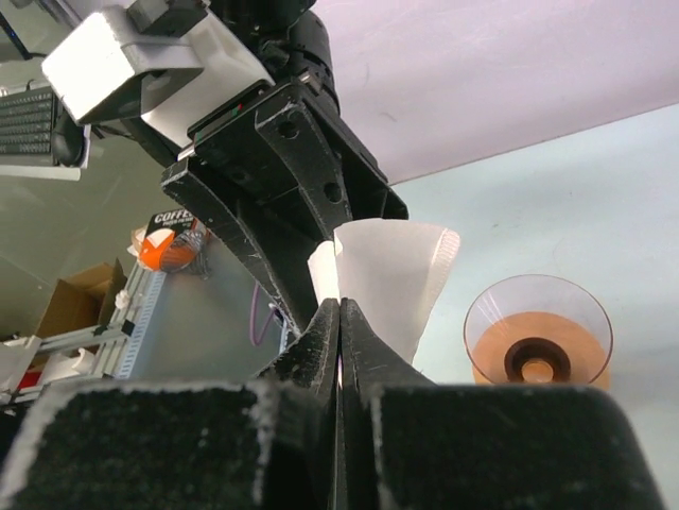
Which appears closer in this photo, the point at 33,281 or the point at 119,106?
the point at 119,106

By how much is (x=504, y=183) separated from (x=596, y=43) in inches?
10.32

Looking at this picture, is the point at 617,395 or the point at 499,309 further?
the point at 617,395

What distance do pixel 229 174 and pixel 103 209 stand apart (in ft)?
5.673

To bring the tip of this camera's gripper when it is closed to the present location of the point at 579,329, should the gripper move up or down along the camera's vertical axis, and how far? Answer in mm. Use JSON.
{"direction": "down", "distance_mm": 51}

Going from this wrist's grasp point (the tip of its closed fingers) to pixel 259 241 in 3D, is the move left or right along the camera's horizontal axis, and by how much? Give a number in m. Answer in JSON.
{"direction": "left", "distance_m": 0.043}

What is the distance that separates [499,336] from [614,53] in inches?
22.74

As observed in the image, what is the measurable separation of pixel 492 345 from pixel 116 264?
125.7 cm

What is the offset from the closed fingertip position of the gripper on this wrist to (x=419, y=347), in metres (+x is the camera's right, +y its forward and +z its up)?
(0.112, 0.462, -0.116)

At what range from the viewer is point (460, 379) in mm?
559

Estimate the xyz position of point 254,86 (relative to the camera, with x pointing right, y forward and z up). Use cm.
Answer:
(-4.1, 18.9, 7.8)

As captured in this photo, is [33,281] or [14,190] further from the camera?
[33,281]

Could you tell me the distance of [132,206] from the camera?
1637 mm

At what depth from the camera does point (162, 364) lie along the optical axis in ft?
2.599

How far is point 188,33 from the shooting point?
167mm

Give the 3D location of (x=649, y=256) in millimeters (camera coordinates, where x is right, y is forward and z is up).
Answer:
(418, 560, 1)

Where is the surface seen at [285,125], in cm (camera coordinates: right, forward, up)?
(-2.5, 17.7, 5.6)

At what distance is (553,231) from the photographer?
0.644 m

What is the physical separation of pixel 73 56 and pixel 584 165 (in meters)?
0.750

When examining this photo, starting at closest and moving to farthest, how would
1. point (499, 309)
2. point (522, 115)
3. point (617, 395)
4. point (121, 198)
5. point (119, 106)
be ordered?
point (119, 106)
point (499, 309)
point (617, 395)
point (522, 115)
point (121, 198)

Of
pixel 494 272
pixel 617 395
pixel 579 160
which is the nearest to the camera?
pixel 617 395

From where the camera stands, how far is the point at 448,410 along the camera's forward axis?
0.033 m

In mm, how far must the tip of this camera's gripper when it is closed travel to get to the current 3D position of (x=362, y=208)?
88

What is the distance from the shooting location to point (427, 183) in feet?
2.695

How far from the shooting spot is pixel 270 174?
21.5cm

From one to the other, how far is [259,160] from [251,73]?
40 millimetres

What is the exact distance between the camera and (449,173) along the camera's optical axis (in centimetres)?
81.4
